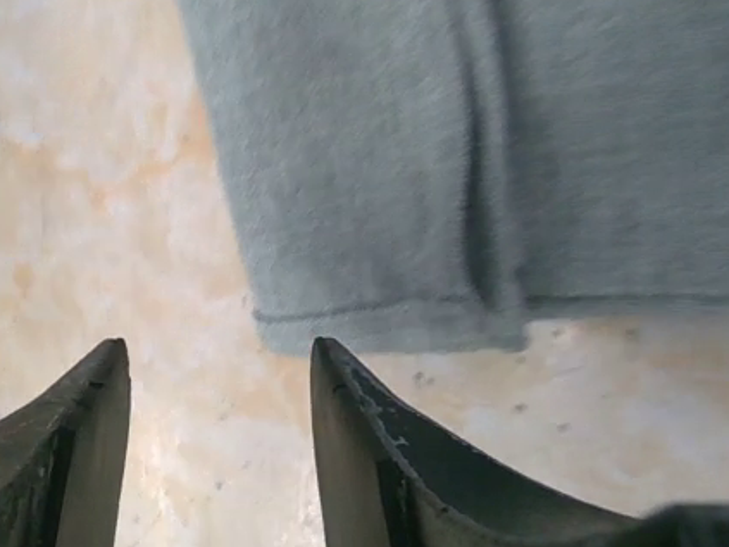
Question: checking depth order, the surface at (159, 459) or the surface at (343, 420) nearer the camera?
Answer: surface at (343, 420)

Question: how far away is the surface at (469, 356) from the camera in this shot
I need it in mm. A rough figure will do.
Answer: 184

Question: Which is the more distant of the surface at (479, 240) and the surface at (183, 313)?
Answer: surface at (183, 313)

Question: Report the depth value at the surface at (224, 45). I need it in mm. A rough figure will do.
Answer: 186

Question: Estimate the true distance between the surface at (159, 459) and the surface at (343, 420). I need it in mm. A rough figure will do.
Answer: 173

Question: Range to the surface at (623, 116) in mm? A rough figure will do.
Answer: 151

